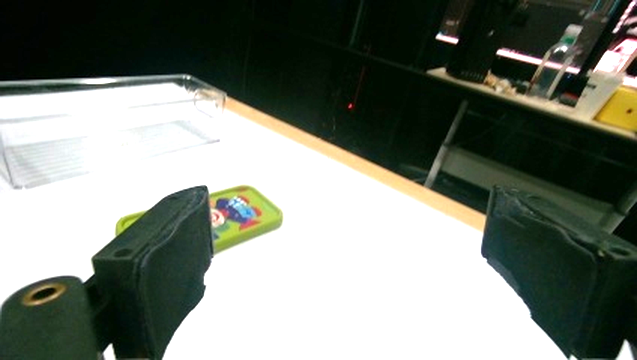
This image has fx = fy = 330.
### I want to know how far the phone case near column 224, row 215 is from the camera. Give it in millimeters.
333 mm

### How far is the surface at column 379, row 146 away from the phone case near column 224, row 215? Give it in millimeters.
1623 mm

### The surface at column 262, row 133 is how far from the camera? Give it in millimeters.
558 mm

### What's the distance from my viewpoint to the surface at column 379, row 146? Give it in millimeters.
1876 mm

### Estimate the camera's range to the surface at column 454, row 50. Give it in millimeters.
1194 mm

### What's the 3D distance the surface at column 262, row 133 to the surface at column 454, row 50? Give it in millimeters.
959 mm

